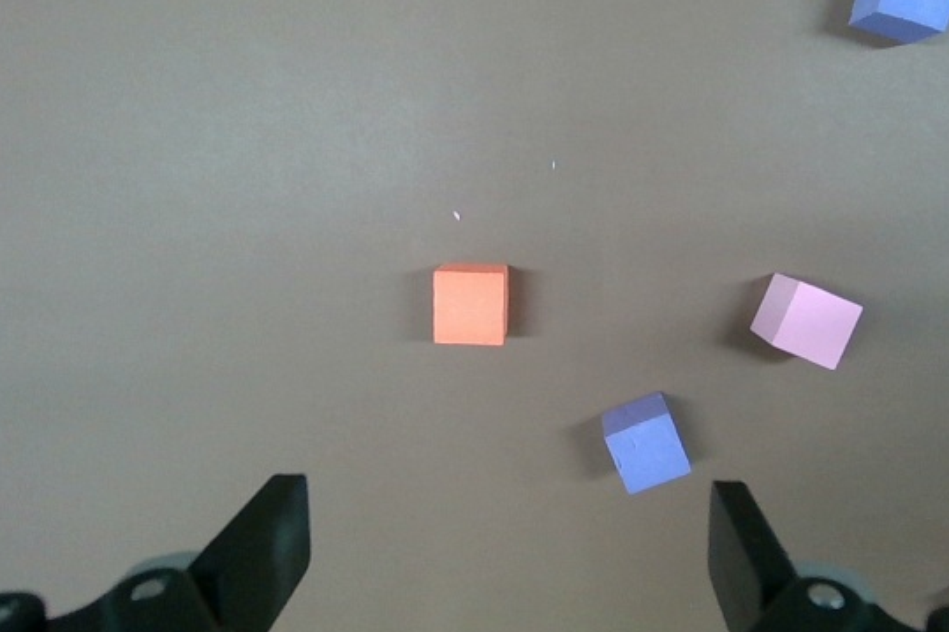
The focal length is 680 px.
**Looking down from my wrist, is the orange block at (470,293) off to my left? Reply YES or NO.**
YES

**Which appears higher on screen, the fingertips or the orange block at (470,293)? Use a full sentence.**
The orange block at (470,293) is higher in the picture.

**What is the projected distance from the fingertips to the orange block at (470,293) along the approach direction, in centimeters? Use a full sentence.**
The orange block at (470,293) lies ahead of the gripper tips, along the gripper axis, by 41.6 centimeters.

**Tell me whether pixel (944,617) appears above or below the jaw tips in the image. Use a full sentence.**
In the image, pixel (944,617) is below the jaw tips.

